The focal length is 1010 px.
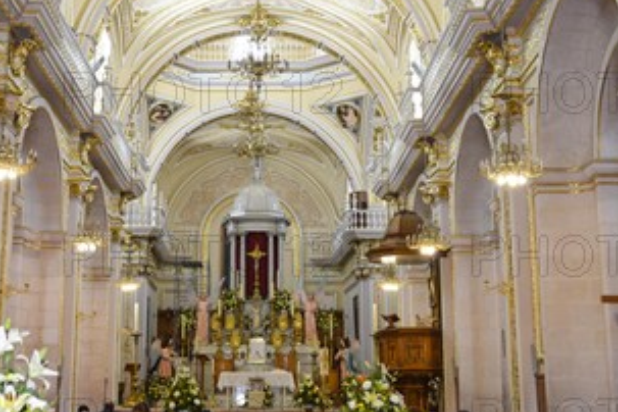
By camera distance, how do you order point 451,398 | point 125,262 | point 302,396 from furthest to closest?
point 125,262
point 302,396
point 451,398

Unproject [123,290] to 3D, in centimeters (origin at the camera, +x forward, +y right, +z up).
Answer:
(2533, -465, -211)

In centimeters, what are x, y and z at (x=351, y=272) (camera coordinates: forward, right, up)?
(3393, 141, -219)

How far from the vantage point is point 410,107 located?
2107 cm

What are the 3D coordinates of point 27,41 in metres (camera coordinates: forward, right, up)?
(13.29, -3.76, 2.19)

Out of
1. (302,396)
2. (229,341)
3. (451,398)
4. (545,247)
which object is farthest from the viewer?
(229,341)

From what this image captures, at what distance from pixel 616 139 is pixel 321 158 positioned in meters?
25.8

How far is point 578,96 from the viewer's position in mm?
11867

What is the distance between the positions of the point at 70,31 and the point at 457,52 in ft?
21.8

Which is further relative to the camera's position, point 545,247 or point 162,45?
point 162,45

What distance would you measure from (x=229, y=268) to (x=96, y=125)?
1885 cm

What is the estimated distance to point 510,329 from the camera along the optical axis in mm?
12939

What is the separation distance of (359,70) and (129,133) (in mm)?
6410

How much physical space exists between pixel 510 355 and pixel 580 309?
143cm

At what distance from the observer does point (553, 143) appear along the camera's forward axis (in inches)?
477

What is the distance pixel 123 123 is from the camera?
25.2 metres

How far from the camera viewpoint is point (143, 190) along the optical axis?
27.5 m

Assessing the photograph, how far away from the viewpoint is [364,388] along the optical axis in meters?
10.6

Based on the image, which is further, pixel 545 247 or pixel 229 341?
pixel 229 341

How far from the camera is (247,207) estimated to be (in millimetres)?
35810

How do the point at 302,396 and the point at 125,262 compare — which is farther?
the point at 125,262

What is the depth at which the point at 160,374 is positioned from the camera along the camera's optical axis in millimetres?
26955

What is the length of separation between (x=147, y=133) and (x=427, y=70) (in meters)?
13.8
